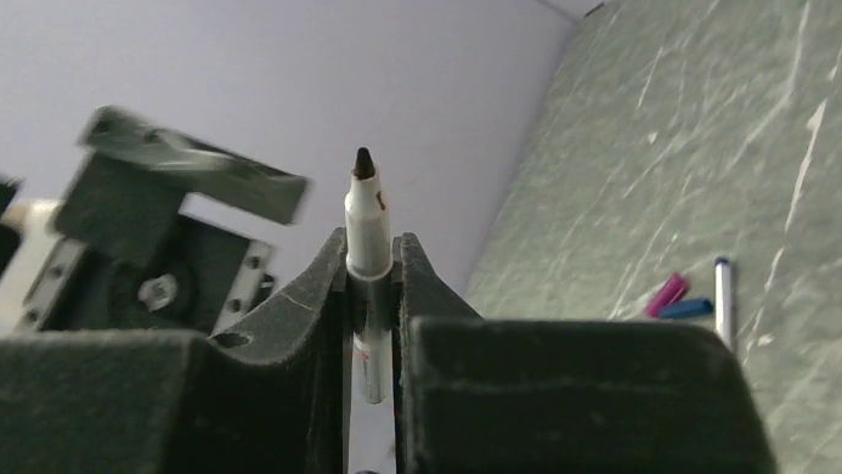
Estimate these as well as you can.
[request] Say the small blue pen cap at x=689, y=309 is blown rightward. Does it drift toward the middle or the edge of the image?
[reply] the edge
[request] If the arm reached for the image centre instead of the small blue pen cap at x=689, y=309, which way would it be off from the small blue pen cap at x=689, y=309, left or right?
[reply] left
